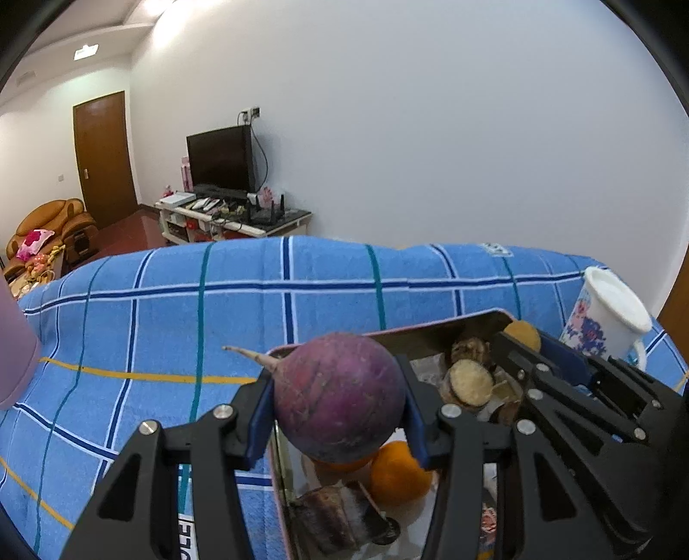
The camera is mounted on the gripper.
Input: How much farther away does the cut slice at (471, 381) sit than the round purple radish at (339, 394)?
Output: 8 cm
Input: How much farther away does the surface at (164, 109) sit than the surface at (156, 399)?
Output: 163 cm
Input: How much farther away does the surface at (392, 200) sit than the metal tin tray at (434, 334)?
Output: 99 cm
